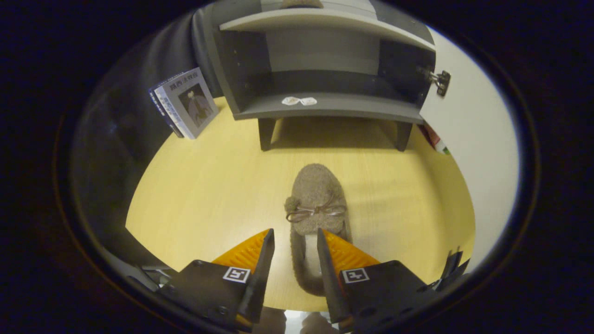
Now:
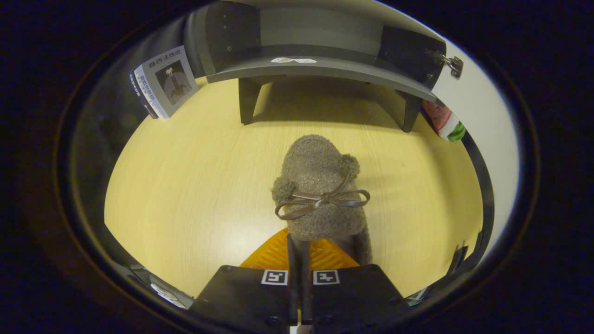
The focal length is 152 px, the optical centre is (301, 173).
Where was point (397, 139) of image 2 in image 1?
[391, 159]
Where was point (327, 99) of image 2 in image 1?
[332, 125]
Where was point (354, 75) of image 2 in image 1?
[346, 112]
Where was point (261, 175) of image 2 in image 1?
[278, 192]
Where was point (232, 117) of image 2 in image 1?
[253, 144]
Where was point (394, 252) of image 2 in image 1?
[383, 254]
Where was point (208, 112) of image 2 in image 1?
[231, 138]
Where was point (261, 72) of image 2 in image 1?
[275, 114]
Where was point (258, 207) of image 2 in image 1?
[275, 216]
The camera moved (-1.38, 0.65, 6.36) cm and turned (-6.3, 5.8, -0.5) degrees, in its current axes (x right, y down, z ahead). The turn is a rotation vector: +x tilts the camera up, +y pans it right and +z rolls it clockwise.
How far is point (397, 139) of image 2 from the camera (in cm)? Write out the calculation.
In image 1: (391, 159)
Lens distortion: too large to triangulate
Depth by eye: about 24.6 cm
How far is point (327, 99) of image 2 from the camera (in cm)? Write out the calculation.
In image 1: (332, 125)
Lens distortion: too large to triangulate
Depth by eye: about 29.5 cm
